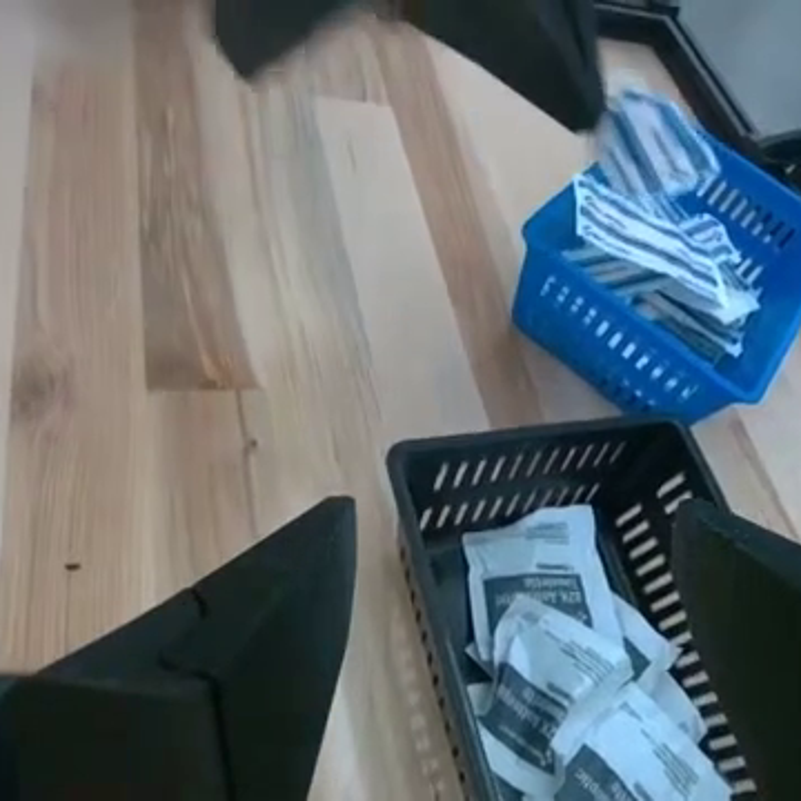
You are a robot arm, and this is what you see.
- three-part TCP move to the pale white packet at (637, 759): Right: 5 cm; down: 12 cm; forward: 7 cm.
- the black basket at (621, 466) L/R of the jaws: Right.
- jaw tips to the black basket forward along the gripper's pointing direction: 14 cm.
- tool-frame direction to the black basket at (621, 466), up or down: Down.
